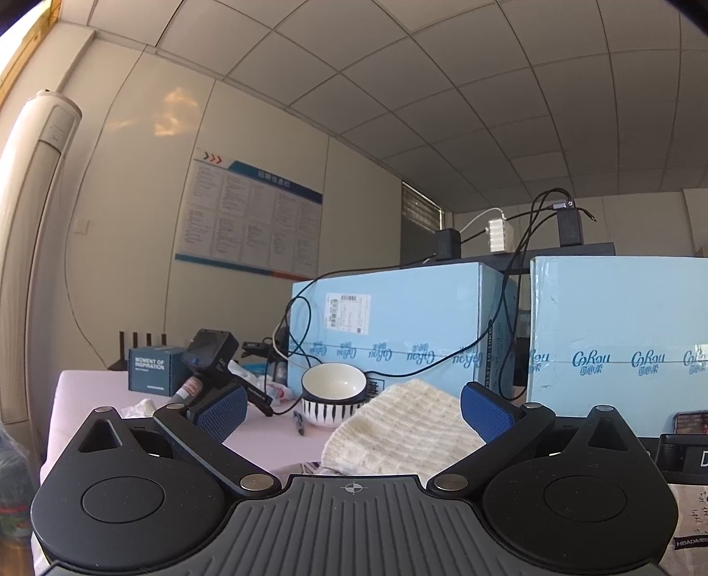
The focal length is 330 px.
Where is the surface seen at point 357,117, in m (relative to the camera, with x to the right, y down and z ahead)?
(0.015, -1.601, 2.500)

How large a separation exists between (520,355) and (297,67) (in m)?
2.33

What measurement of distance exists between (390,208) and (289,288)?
5.308 feet

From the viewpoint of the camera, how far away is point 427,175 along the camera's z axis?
11.501 feet

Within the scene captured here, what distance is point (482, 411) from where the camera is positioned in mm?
118

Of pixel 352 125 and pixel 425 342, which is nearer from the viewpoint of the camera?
pixel 425 342

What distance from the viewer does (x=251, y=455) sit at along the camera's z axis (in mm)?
376

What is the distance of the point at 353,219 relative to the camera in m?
3.02

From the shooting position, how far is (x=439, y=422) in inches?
14.93

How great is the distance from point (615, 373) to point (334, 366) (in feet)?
1.56

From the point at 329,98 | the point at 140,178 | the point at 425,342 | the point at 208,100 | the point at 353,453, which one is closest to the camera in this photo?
the point at 353,453

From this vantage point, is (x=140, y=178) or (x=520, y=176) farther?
(x=520, y=176)

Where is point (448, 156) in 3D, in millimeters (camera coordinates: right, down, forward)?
(945, -1507, 3032)

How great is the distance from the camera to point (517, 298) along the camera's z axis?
0.49 meters

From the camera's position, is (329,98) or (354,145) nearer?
(329,98)

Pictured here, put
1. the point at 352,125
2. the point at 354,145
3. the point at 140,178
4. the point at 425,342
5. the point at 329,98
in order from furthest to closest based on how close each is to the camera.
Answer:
1. the point at 354,145
2. the point at 352,125
3. the point at 329,98
4. the point at 140,178
5. the point at 425,342

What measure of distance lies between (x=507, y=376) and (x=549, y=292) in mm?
178

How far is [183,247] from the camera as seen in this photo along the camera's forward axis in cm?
183.8

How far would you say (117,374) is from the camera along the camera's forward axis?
0.70 meters

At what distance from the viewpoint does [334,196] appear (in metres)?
2.84

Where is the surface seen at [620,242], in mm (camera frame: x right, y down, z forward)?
(3164, -747, 2962)

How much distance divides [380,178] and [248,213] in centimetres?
169.6

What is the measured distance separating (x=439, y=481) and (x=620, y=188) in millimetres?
4411
